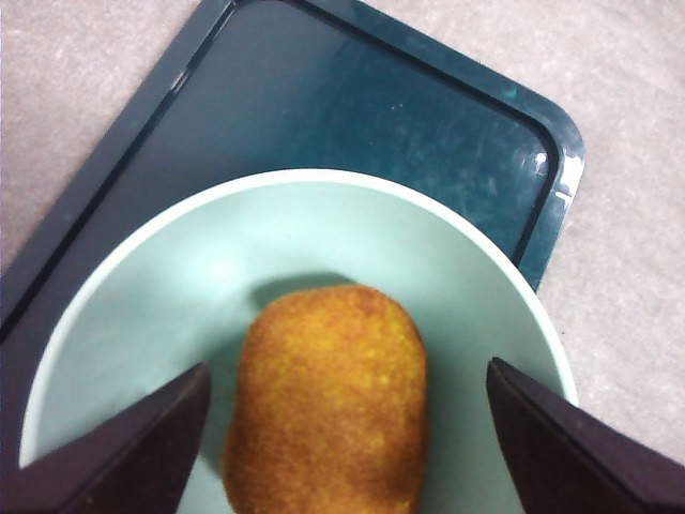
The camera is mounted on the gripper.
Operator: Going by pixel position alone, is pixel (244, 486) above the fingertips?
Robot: No.
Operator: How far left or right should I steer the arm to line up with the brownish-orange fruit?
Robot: 0.007 meters to the left.
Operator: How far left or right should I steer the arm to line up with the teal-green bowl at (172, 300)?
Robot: 0.052 meters to the left.
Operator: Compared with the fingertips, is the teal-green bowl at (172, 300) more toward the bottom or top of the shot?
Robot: Top.
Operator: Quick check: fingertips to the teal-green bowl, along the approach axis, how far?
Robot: 0.021 meters.
